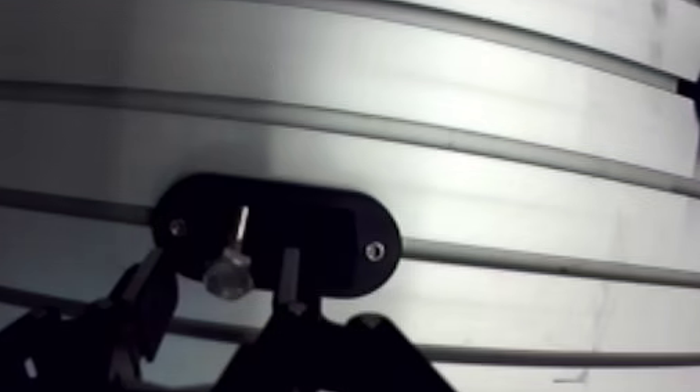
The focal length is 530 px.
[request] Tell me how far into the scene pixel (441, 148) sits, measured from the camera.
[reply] 226 mm
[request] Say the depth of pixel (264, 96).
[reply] 213 mm
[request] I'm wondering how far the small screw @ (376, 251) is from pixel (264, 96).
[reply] 79 mm
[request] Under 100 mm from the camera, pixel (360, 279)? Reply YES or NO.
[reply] NO
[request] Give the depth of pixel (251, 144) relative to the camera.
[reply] 217 mm
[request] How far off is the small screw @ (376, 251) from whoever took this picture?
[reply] 220 mm
